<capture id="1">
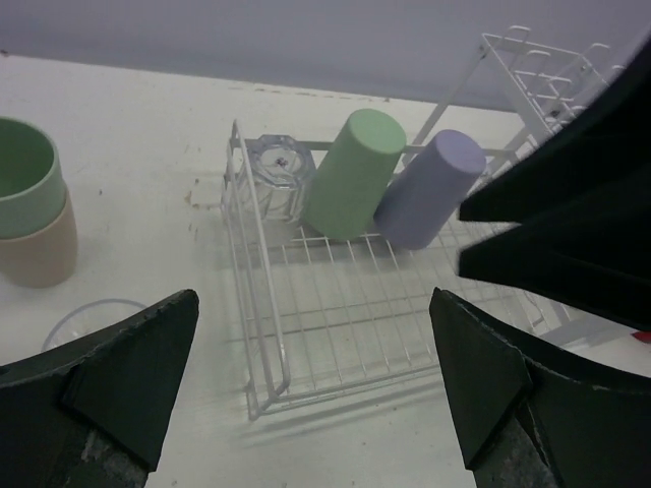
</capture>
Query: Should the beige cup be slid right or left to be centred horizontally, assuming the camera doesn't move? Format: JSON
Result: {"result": "right"}
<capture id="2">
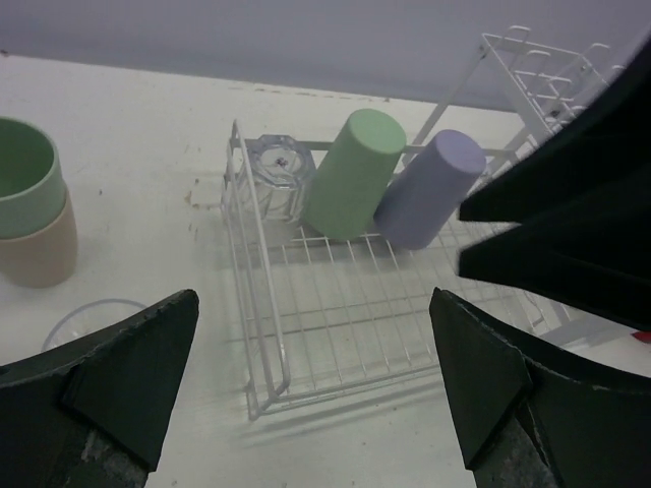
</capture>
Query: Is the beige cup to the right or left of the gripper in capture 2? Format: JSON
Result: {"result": "left"}
